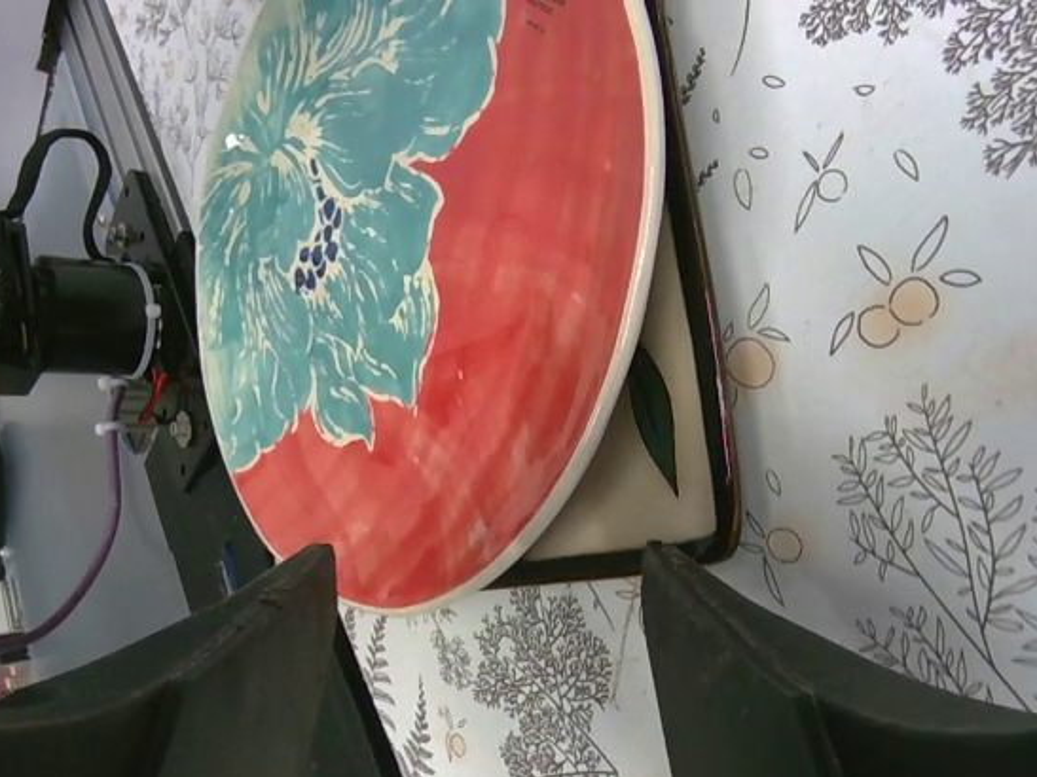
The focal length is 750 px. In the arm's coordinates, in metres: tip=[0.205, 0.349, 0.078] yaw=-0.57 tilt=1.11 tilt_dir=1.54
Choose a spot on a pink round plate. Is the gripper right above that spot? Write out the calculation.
Pink round plate: pixel (433, 190)
Going straight down, the gripper lands at: (625, 542)
Gap right in the picture ≈ -0.065 m
Gap up in the picture ≈ 0.101 m
Picture right, in the arm's axes = (cos(yaw), sin(yaw)) = (cos(-0.57), sin(-0.57)) = (0.842, -0.540)
Picture up, in the arm's axes = (-sin(yaw), cos(yaw)) = (0.540, 0.842)
Move = gap right · picture right + gap up · picture up = -0.065 · (0.842, -0.540) + 0.101 · (0.540, 0.842) = (0.000, 0.120) m
Goal = tip + move = (0.205, 0.349) + (0.000, 0.120) = (0.205, 0.469) m
Distance to move = √(0.000² + 0.120²) = 0.120 m
Lined up (within 0.02 m)? 0.120 ≥ 0.02, so no
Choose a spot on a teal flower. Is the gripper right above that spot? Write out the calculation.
Teal flower: pixel (349, 93)
Going straight down, the gripper lands at: (625, 542)
Gap right in the picture ≈ -0.103 m
Gap up in the picture ≈ 0.143 m
Picture right, in the arm's axes = (cos(yaw), sin(yaw)) = (cos(-0.57), sin(-0.57)) = (0.842, -0.540)
Picture up, in the arm's axes = (-sin(yaw), cos(yaw)) = (0.540, 0.842)
Move = gap right · picture right + gap up · picture up = -0.103 · (0.842, -0.540) + 0.143 · (0.540, 0.842) = (-0.010, 0.176) m
Goal = tip + move = (0.205, 0.349) + (-0.010, 0.176) = (0.195, 0.525) m
Distance to move = √((-0.010)² + 0.176²) = 0.176 m
Lined up (within 0.02 m)? 0.176 ≥ 0.02, so no
